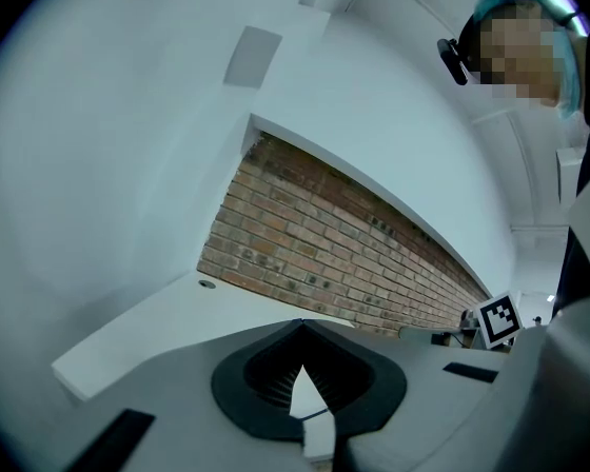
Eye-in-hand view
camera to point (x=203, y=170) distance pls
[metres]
0.44

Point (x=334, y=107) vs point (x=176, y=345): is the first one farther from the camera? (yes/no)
yes

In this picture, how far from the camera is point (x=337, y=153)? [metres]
0.61

